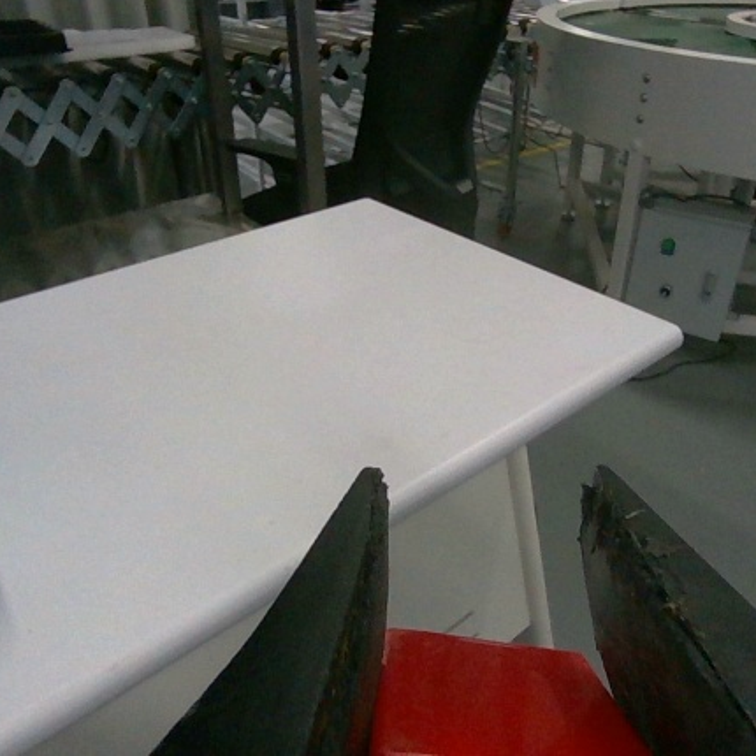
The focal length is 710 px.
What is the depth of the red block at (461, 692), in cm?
7.8
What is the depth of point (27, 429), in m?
0.537
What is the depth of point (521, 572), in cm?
86.0
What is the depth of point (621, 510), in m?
0.089
